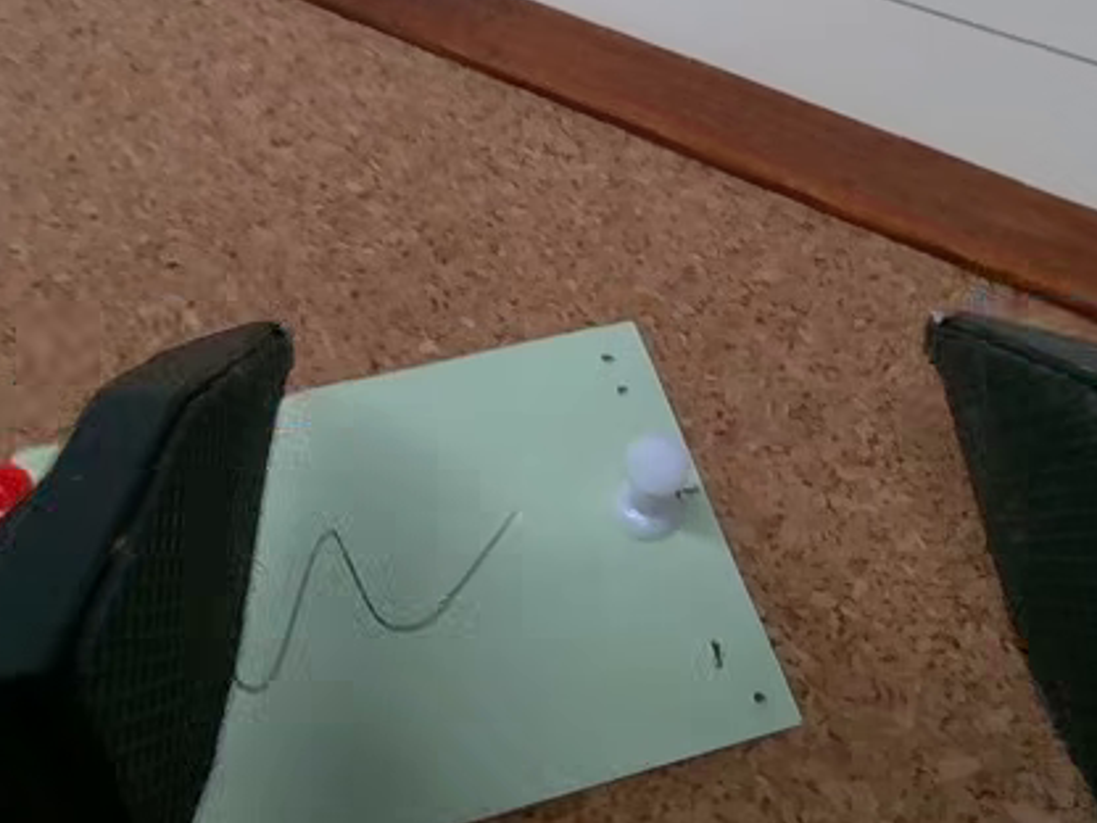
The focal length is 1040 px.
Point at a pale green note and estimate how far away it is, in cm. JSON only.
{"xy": [594, 655], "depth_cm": 10.3}
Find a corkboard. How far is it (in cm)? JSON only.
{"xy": [3, 146], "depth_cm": 14.9}
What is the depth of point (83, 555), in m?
0.063
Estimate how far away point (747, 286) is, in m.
0.134
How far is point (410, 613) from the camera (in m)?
0.106
